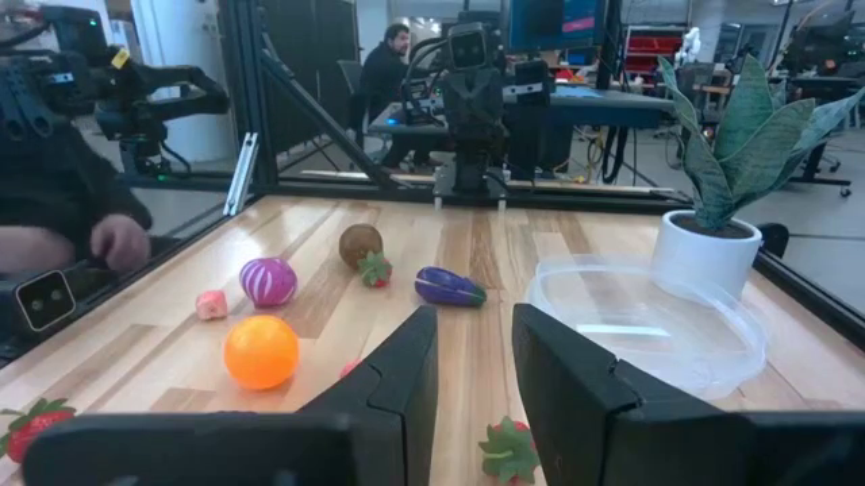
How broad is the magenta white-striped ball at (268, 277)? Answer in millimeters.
51 millimeters.
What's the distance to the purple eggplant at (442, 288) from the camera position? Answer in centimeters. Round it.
44 centimeters.
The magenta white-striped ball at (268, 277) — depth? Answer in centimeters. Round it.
41 centimeters.
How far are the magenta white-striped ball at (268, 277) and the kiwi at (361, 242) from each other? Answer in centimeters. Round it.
12 centimeters.
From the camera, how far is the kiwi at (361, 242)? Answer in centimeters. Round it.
50 centimeters.
